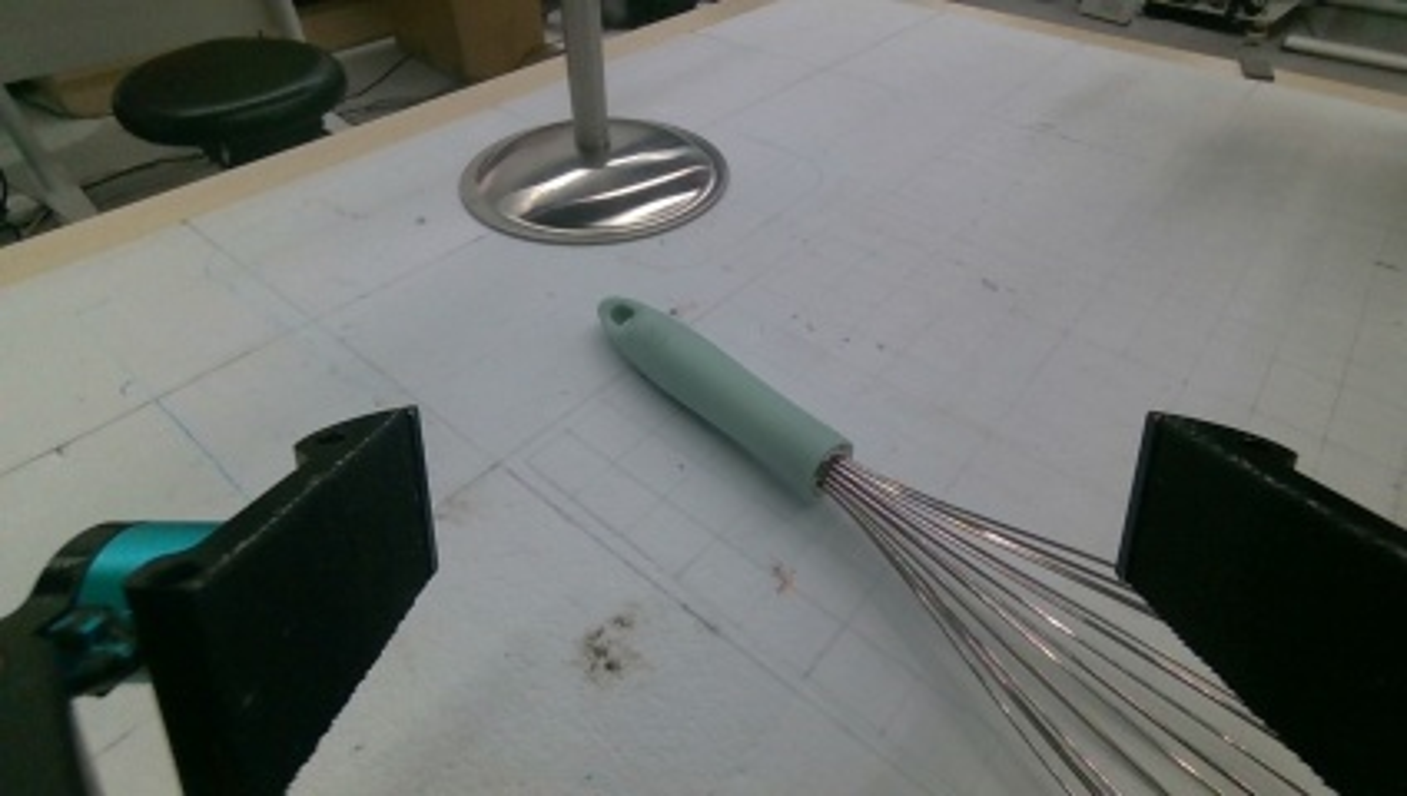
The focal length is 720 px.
What gripper opening do I need for the handle at pixel (701, 376)?
a) 4 centimetres b) 1 centimetre c) 2 centimetres
c
